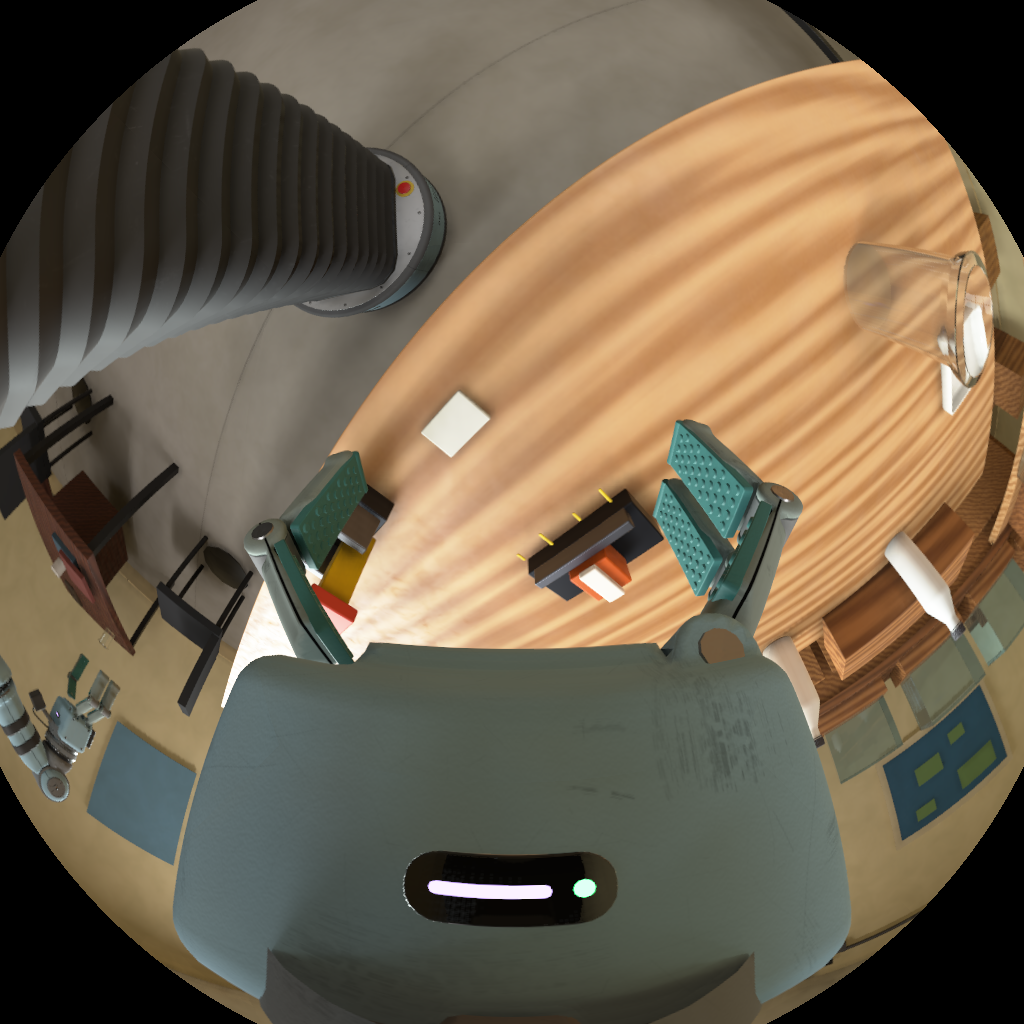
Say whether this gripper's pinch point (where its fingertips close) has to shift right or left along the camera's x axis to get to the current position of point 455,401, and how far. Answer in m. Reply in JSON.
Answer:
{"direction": "left", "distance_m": 0.049}

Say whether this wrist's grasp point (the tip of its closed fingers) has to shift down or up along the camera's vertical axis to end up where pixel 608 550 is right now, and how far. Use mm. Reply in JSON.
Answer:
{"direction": "down", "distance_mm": 55}

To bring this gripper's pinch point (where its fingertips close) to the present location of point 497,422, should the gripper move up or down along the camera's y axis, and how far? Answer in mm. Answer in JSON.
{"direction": "up", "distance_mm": 63}

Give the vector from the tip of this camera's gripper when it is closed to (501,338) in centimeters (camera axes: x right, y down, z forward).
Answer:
(-0.9, -12.4, 12.7)

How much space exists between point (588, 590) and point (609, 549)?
0.156 ft

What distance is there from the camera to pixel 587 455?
0.319 meters

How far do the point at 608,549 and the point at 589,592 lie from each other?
50 mm

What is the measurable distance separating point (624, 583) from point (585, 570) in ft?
0.167

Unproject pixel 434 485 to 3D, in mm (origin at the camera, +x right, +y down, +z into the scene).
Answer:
(-78, -27, 341)

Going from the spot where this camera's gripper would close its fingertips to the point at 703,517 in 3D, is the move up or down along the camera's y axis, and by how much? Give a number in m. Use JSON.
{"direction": "down", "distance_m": 0.019}

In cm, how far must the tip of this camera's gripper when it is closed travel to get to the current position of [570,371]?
18.2

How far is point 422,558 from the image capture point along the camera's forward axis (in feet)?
1.317

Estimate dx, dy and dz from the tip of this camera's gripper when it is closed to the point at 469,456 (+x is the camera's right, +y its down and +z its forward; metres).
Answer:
(-0.041, -0.035, 0.192)

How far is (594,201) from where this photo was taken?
184 mm

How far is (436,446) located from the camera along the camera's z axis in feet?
1.035

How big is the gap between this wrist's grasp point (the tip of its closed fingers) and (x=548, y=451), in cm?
19.5

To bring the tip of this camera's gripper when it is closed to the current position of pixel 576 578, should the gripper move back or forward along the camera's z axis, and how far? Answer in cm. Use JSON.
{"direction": "forward", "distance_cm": 20.2}

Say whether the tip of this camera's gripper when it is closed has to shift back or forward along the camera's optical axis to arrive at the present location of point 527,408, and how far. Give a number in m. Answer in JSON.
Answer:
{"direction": "forward", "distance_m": 0.164}

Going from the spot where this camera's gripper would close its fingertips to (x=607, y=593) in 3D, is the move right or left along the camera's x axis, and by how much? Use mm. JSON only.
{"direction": "right", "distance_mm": 96}

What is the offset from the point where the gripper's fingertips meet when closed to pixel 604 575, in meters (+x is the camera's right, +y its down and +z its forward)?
(0.088, 0.078, 0.190)
